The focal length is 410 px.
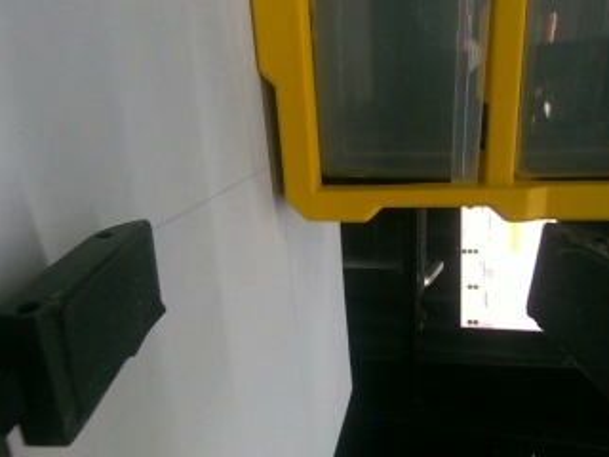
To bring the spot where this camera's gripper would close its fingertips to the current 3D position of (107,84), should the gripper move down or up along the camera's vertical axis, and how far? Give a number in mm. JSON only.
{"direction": "up", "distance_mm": 46}

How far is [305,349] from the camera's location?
28.5 centimetres

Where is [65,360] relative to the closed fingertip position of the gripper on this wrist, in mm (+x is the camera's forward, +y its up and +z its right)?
(-52, -11, -45)

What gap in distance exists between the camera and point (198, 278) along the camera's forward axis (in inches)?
6.06

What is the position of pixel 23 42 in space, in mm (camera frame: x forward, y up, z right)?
(86, 39, -59)

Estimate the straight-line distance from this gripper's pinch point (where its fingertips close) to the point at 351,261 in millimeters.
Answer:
1561

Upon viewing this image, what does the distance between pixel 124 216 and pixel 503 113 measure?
163 mm

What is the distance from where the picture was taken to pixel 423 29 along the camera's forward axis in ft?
0.606

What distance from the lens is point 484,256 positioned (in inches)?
58.81

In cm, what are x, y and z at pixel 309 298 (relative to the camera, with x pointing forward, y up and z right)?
(29.4, -4.9, 0.4)

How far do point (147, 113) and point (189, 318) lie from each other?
0.234 feet

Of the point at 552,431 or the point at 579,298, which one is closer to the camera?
the point at 579,298

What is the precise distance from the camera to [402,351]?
125.4cm

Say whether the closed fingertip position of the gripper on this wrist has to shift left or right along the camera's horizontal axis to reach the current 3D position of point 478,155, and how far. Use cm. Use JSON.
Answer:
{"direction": "right", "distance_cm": 7.0}

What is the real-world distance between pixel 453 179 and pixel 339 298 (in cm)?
22.5

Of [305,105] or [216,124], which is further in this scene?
[305,105]

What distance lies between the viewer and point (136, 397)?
0.121 meters

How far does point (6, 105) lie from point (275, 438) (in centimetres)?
21.1

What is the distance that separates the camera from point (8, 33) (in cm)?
8.3

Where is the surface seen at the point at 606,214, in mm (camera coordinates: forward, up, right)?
(183, 6, 136)

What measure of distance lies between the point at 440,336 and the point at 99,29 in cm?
145.2

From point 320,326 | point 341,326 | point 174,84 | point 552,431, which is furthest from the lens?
point 552,431

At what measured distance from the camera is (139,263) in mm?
84

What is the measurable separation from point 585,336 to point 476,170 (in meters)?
0.126

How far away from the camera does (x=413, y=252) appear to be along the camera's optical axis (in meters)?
1.140

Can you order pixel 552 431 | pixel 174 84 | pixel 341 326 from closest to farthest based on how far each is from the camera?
pixel 174 84 → pixel 341 326 → pixel 552 431
